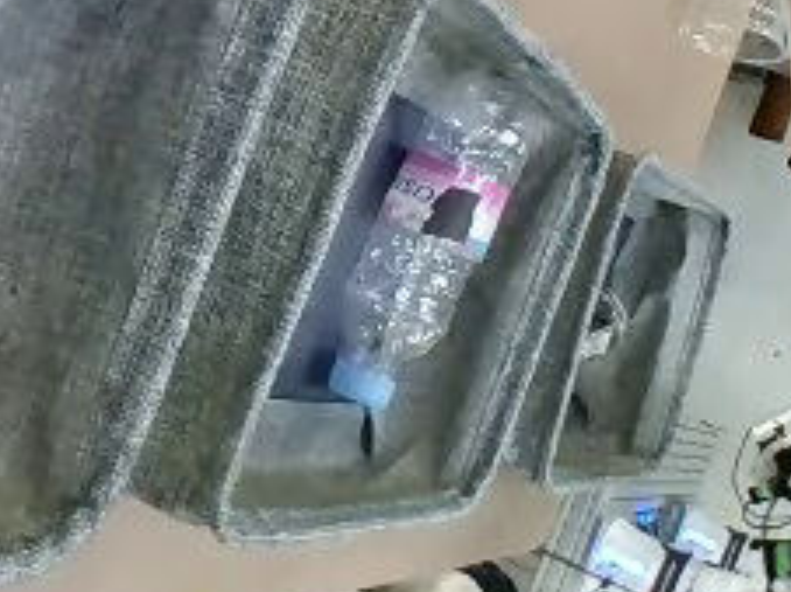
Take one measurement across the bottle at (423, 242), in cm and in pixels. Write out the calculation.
Physical size ≈ 5.2 cm
Endpoints: (379, 222), (474, 265)
Apparent size = √((474 − 379)² + (265 − 222)²) = 104 px
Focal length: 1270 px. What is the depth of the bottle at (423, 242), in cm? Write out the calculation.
Distance = focal length × physical size ÷ apparent size = 1270 × 5.2 ÷ 104 = 63.5 cm
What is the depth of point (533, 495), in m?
1.078
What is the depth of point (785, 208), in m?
3.685
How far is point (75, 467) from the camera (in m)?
0.353
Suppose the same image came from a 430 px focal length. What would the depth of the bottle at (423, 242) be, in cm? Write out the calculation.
Distance = focal length × physical size ÷ apparent size = 430 × 5.2 ÷ 104 = 21.5 cm
